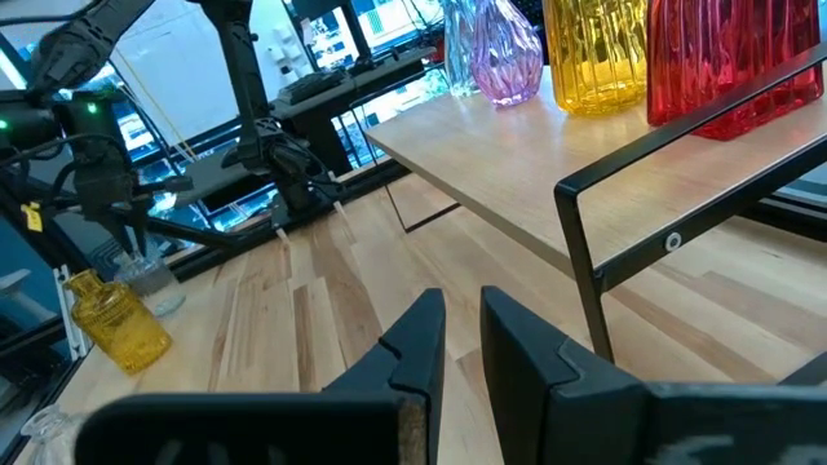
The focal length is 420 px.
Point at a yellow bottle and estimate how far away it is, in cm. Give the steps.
Position in the image: (110, 314)
Opposite edges: (75, 276), (154, 360)
Span in pixels = sqrt((154 - 75)^2 + (360 - 276)^2) = 115 px
Real span: about 13.0 cm
Distance from the camera = focal length * real span / span in pixels = 420 * 13.0 / 115 = 47.5 cm
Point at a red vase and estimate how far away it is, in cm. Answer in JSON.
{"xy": [719, 39], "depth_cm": 18.7}
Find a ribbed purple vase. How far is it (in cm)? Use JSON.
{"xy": [507, 63], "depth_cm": 35.0}
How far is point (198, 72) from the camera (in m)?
2.926
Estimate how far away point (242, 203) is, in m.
1.045
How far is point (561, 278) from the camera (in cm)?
37.6
